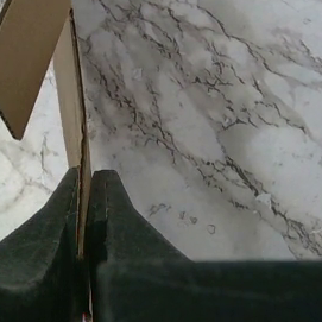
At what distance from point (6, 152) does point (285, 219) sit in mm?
192

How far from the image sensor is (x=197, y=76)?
0.328 meters

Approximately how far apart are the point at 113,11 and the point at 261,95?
0.133m

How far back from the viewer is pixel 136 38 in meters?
0.345

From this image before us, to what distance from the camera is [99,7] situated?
0.359m

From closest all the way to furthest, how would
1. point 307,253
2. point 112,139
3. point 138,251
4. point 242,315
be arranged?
point 242,315, point 138,251, point 307,253, point 112,139

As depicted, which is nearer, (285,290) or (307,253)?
(285,290)

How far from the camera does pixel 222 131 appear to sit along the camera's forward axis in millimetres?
312

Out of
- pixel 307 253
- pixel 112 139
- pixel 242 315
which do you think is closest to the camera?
pixel 242 315

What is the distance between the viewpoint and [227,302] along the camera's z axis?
34 mm

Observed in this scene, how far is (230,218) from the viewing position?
0.964 ft

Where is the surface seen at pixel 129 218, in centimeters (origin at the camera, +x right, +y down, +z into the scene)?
(-0.7, 1.2, 10.3)

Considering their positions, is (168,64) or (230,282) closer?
(230,282)

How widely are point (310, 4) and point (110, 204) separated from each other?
11.14 inches

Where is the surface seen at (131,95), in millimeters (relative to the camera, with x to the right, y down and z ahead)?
(-21, -47, 330)

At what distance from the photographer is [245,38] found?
0.333 meters

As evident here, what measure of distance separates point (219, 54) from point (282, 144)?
78mm

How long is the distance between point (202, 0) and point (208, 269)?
0.340m

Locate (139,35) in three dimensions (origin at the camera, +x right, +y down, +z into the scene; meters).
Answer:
(-0.016, -0.095, 0.346)

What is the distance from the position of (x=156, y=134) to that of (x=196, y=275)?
284 millimetres

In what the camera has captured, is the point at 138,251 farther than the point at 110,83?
No

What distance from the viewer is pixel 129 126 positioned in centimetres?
32.2

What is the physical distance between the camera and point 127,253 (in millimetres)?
83
